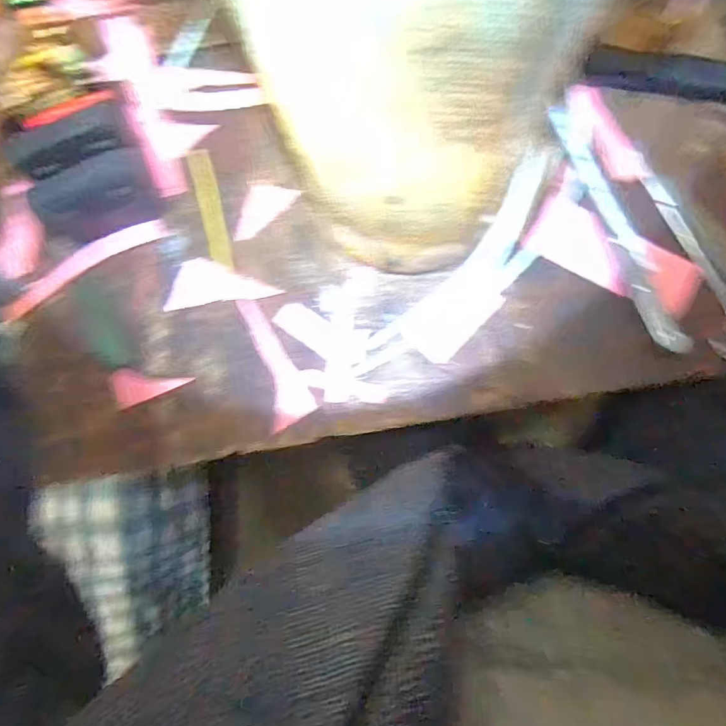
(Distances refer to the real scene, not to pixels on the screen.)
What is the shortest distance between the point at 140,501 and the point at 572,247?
2.115 ft

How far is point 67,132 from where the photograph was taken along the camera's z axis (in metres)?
0.417

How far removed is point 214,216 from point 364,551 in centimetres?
36.6

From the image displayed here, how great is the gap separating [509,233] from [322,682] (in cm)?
36.2

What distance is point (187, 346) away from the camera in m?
0.442

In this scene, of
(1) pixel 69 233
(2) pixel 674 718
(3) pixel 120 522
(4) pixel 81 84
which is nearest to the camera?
(2) pixel 674 718

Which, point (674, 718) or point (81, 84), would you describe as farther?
point (81, 84)

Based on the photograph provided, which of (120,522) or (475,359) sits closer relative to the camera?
(475,359)

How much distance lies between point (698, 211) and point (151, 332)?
506 mm

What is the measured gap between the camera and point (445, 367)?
0.423 m

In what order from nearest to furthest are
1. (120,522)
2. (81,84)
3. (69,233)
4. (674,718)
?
(674,718)
(81,84)
(69,233)
(120,522)

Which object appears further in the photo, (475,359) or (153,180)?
(153,180)

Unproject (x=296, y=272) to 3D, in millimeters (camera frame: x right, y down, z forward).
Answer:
(-62, -86, 445)

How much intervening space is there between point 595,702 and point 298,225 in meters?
0.403

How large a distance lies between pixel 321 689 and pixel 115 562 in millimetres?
597

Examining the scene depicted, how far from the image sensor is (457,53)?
19.5cm

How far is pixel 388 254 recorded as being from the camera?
414 mm

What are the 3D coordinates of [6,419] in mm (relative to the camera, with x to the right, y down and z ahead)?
(-241, 38, 319)

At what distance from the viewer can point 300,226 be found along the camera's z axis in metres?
0.448

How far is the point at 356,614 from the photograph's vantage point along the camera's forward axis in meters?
0.192

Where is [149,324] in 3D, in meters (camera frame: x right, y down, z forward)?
(-0.200, -0.036, 0.443)

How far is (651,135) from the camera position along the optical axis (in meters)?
0.428

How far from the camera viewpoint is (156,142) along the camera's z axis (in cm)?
46.5
